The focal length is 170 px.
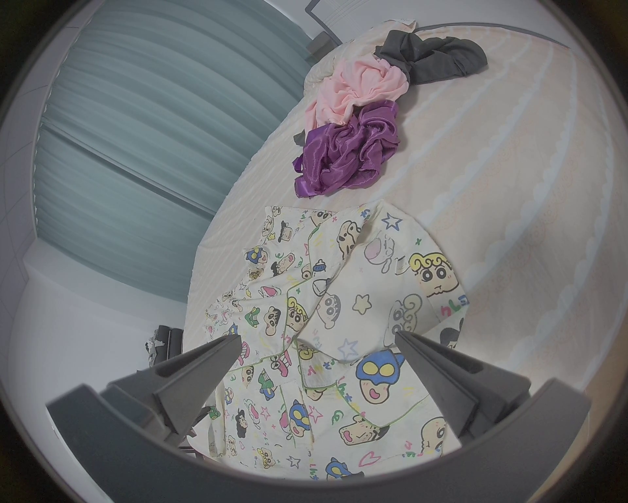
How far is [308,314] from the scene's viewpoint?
0.723 ft

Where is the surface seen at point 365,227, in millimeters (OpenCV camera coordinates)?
(66, -30, 206)

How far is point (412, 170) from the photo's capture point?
192 mm

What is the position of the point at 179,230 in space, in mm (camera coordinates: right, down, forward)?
(-1332, -209, 1407)

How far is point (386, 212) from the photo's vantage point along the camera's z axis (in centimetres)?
18.3

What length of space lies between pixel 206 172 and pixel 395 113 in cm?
150.9

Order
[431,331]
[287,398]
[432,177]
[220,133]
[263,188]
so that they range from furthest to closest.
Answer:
[220,133], [263,188], [287,398], [432,177], [431,331]

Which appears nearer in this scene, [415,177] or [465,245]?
[465,245]

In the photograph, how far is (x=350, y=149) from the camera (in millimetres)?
215

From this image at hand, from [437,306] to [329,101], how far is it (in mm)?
355

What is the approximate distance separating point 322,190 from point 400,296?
0.210m

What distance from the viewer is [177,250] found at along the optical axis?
5.031ft

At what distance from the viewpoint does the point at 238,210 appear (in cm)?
70.0

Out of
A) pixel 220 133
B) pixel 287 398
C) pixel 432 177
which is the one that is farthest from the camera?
pixel 220 133

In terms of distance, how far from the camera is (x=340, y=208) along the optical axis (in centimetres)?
25.8

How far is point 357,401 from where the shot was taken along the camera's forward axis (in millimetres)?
120

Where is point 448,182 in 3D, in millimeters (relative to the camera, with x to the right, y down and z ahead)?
(155, -78, 152)

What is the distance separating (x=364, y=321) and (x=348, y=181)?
203 millimetres

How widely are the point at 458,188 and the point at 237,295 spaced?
47.8 cm

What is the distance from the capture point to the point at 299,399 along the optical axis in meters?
0.178

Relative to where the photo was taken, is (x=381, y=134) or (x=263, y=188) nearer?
(x=381, y=134)

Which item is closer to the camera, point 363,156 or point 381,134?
point 381,134

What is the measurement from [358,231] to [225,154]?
1461 millimetres
